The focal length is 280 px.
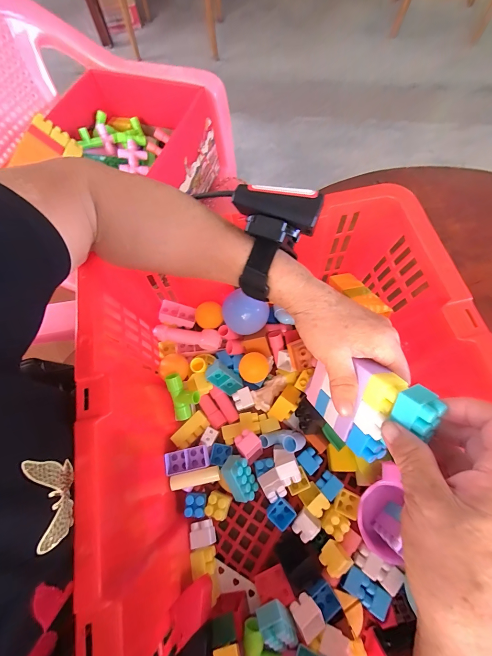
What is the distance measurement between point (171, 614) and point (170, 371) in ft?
0.740

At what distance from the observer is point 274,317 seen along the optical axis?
15.07 inches

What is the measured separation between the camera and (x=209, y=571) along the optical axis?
0.295m

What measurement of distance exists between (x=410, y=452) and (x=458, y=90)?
1.941 meters

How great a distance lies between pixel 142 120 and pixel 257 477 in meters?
0.770

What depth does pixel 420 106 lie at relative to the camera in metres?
1.340

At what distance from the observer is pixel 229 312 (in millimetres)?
353

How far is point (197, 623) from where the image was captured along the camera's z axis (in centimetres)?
25.3

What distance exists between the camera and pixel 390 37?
1.440m

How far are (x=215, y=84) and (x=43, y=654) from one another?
796 mm

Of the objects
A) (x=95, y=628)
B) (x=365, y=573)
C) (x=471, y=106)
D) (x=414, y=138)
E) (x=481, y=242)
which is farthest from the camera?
(x=471, y=106)

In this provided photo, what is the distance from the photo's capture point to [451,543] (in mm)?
137

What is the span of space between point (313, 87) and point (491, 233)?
1.415 meters

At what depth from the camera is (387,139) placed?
4.169 ft

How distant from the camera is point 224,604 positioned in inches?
11.35

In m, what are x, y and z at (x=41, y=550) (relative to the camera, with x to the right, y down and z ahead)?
(-0.121, 0.132, 0.168)

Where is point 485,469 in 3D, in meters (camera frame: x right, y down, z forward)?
(0.125, 0.074, 0.149)

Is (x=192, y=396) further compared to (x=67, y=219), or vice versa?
(x=192, y=396)

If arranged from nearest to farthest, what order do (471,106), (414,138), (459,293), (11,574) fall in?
1. (11,574)
2. (459,293)
3. (414,138)
4. (471,106)

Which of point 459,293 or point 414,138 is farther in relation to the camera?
point 414,138

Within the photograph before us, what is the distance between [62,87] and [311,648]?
1007mm

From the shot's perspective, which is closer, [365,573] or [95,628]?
[95,628]

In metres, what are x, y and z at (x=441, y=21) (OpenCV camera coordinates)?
(0.988, -1.547, 1.436)
